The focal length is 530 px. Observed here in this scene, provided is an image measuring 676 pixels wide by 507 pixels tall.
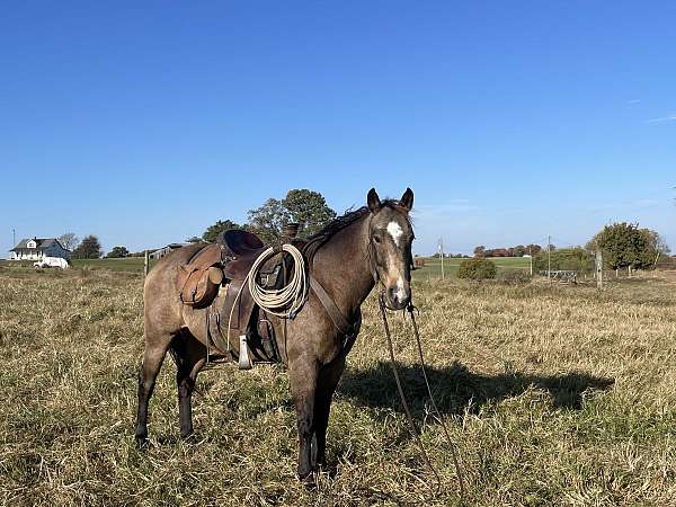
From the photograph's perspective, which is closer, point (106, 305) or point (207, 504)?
point (207, 504)

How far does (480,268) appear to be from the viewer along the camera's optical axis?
28594 mm

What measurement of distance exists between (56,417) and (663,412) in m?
6.27

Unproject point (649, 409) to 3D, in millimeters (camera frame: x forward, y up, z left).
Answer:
(5469, -1624, -3242)

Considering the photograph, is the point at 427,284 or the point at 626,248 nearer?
the point at 427,284

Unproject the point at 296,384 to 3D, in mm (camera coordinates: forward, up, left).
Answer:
(4059, -1014, 318)

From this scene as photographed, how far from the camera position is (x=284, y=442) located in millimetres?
4922

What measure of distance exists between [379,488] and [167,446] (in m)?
2.01

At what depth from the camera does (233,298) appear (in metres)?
4.71

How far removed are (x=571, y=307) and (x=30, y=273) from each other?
98.9 feet

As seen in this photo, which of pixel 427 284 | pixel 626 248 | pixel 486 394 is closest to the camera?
pixel 486 394

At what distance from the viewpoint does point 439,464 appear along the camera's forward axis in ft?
14.4

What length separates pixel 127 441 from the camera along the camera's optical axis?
4855mm

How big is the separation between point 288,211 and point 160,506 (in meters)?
3.90

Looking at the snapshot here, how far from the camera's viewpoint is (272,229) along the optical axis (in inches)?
265

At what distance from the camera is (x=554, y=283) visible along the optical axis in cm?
2425

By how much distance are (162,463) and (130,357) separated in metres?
3.90

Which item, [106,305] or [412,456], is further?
[106,305]

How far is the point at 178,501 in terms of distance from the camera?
154 inches

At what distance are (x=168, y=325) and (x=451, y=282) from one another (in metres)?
16.5

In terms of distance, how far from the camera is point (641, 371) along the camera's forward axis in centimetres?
712

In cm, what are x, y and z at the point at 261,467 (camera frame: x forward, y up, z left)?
(441, -179, 64)

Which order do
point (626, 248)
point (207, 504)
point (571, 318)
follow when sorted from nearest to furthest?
point (207, 504) < point (571, 318) < point (626, 248)
